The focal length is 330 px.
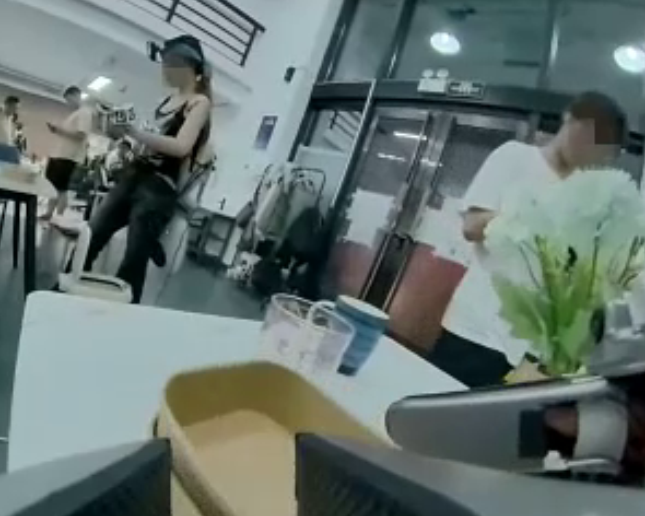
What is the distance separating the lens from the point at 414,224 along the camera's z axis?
3.190 m

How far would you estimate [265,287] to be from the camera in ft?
11.358

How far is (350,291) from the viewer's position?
3420 millimetres

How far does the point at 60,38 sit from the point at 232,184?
3.001 metres

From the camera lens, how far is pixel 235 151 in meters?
4.355

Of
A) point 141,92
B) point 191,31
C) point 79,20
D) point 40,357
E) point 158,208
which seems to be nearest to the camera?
point 40,357

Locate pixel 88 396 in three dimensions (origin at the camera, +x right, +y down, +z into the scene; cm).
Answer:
(-15.7, 9.7, 17.7)

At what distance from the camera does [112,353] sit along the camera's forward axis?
242mm

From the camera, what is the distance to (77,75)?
3.935 metres

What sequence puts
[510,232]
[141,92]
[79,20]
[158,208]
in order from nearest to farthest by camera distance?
1. [510,232]
2. [158,208]
3. [79,20]
4. [141,92]

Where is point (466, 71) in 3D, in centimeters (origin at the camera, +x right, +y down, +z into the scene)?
(152.5, -186.0, 317.6)

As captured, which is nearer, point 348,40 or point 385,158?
point 385,158

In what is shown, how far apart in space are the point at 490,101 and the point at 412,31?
1.521 meters

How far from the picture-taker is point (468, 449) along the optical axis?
132mm

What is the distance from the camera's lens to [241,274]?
139.14 inches

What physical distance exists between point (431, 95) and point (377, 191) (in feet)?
3.581

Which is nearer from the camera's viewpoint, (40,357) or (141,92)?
(40,357)

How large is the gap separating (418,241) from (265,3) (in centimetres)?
431.9

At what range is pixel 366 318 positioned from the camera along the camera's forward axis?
0.430 metres

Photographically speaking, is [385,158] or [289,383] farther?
[385,158]

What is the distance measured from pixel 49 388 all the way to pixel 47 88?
6354mm

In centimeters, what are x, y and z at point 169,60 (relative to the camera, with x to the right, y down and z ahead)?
(-67.0, -96.3, 133.1)

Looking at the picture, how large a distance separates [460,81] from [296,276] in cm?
256.2
